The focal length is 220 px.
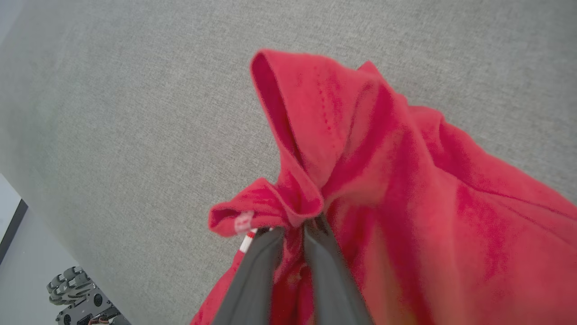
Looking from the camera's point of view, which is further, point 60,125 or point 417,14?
point 60,125

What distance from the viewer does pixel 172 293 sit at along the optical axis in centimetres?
16.2

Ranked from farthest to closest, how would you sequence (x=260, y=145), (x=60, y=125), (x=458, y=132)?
(x=60, y=125), (x=260, y=145), (x=458, y=132)

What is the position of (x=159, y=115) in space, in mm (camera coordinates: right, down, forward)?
(-105, -38, 179)

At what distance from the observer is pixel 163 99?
7.12 inches

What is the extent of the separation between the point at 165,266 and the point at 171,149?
8.8 centimetres

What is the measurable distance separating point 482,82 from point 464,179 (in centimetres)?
6.1

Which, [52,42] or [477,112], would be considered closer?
[477,112]

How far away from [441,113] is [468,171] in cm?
3.6

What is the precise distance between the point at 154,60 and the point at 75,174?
0.136 metres

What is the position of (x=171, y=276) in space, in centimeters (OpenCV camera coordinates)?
(-8.6, 8.4, 16.3)

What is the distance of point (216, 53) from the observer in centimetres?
17.5

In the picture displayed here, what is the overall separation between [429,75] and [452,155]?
2.06 inches

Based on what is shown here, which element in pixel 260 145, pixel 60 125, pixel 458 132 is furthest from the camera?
pixel 60 125

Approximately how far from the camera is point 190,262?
0.516 ft

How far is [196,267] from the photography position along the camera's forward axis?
0.511 ft

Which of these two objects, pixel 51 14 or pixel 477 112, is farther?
pixel 51 14

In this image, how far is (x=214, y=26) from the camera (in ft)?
0.598

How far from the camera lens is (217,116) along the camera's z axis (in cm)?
16.3

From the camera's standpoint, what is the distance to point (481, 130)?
119 mm

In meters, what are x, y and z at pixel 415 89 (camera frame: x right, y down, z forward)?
(0.076, -0.044, 0.132)

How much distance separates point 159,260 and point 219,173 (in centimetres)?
8.5

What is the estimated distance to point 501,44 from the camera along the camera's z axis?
127 mm
